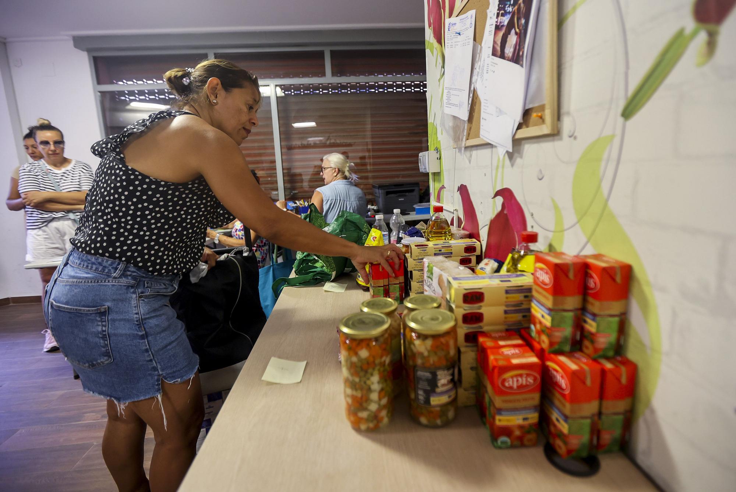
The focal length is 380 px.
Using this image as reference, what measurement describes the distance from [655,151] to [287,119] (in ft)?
15.5

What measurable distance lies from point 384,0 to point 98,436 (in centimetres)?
421

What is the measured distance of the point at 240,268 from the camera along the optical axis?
4.95 feet

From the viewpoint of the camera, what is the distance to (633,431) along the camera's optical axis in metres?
0.67

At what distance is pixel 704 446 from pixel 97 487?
2.23 metres

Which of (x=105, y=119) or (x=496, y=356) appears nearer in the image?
(x=496, y=356)

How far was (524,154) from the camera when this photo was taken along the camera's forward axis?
1.03 metres

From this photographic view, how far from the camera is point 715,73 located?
497 mm

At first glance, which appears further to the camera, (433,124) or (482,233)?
(433,124)

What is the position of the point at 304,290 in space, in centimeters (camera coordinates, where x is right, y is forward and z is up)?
(-27, 164, -19)

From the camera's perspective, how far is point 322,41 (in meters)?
4.51

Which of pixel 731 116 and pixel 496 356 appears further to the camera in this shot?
pixel 496 356

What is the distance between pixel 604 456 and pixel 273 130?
471 centimetres

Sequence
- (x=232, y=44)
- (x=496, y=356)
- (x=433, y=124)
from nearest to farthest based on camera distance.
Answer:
(x=496, y=356), (x=433, y=124), (x=232, y=44)

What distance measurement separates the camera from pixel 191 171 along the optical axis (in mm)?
1065

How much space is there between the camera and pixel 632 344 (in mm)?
666

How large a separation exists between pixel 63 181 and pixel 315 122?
2755 millimetres

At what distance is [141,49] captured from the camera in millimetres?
4398

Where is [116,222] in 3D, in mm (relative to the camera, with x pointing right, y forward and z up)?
(-690, 1055, 65)

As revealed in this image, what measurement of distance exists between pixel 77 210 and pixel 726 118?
3.93 metres

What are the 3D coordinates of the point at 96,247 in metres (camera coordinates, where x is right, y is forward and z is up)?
(-0.75, 1.06, 0.00)

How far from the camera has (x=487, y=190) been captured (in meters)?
1.34

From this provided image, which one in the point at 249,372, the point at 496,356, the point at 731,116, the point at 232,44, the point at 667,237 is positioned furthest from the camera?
the point at 232,44
